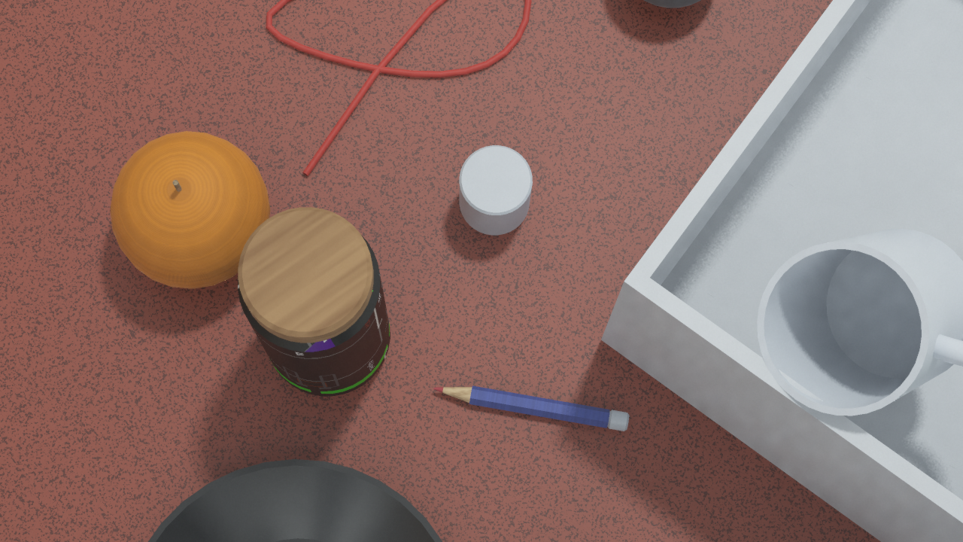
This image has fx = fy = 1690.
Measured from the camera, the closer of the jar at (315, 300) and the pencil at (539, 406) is the jar.
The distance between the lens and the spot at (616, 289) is 83.6 cm.
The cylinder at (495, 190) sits 80.9 cm from the camera.
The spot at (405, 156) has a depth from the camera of 85.2 cm.
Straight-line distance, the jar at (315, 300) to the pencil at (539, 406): 16.0 cm.
